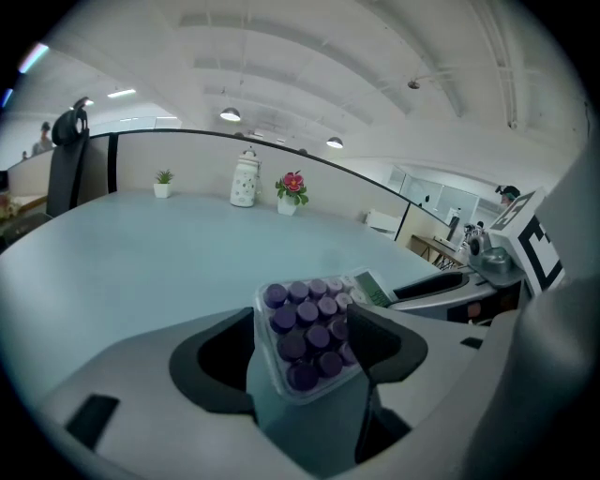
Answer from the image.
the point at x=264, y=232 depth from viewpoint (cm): 31
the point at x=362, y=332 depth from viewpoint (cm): 8
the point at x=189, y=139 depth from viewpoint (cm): 38
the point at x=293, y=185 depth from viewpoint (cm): 42
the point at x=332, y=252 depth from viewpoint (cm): 30
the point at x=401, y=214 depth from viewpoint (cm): 95
